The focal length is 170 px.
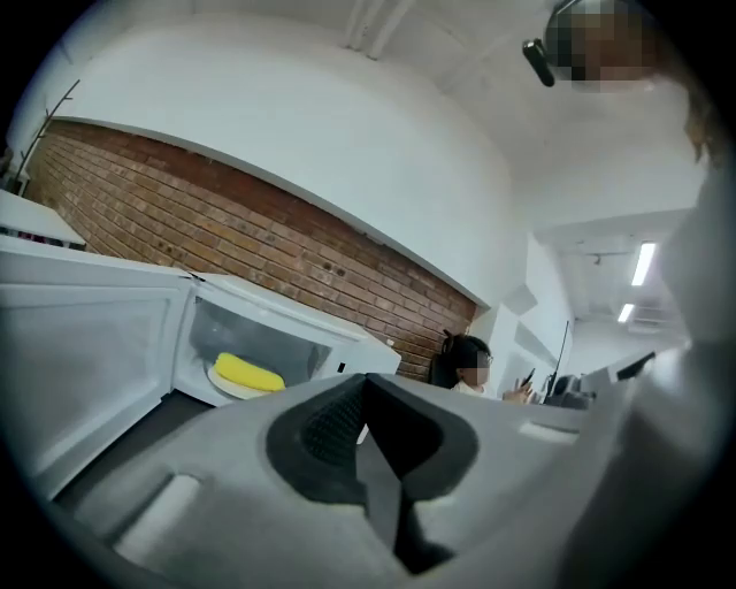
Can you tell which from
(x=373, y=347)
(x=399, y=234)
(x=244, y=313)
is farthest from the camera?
(x=399, y=234)

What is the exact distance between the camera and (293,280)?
0.739 meters

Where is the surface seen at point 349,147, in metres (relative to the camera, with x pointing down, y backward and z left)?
(-0.674, -0.666, 0.089)

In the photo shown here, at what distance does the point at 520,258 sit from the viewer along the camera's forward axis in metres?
1.057

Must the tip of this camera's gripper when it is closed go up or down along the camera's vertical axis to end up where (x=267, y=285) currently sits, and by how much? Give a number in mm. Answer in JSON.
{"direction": "up", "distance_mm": 83}

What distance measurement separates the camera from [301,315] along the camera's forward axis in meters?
0.322

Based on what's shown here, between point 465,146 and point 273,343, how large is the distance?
5.690 feet

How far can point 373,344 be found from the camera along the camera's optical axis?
0.346m

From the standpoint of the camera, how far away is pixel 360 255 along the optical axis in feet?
2.794

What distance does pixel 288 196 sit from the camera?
0.700 m

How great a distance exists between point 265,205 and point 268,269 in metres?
0.297

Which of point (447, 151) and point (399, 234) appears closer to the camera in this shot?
point (399, 234)

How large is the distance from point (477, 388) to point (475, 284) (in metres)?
0.631

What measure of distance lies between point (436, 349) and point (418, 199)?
928 millimetres

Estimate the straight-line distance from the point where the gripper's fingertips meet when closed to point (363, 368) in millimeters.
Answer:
234

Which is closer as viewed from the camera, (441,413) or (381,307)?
(441,413)

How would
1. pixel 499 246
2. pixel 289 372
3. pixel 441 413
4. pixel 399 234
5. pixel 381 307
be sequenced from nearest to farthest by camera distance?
pixel 441 413 → pixel 289 372 → pixel 399 234 → pixel 381 307 → pixel 499 246

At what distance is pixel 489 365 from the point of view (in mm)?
793

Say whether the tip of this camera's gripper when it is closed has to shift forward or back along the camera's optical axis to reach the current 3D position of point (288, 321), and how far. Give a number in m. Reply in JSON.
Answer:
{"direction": "forward", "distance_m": 0.186}

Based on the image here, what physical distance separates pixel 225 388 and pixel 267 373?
9.4 cm

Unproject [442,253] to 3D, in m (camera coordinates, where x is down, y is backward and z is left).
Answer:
(-0.215, -0.900, -0.406)

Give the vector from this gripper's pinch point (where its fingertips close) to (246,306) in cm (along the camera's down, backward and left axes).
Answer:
(-2.9, -15.7, 22.0)

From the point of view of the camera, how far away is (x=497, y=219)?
1.140m

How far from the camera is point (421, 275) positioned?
39.42 inches

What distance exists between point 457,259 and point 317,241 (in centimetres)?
77.8

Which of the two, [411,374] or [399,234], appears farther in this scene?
[411,374]

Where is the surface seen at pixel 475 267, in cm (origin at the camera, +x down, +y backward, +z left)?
(-16.4, -102.2, -70.0)
